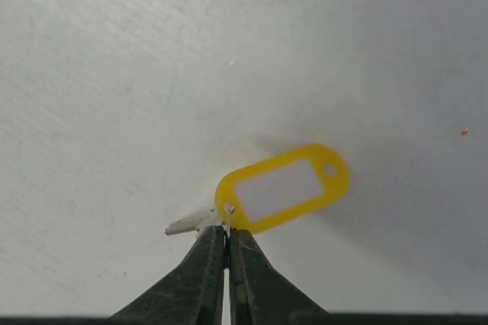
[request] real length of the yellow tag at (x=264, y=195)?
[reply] 0.048 m.
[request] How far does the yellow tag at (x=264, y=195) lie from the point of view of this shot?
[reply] 0.166 m.
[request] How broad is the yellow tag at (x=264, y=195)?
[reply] 0.023 m.
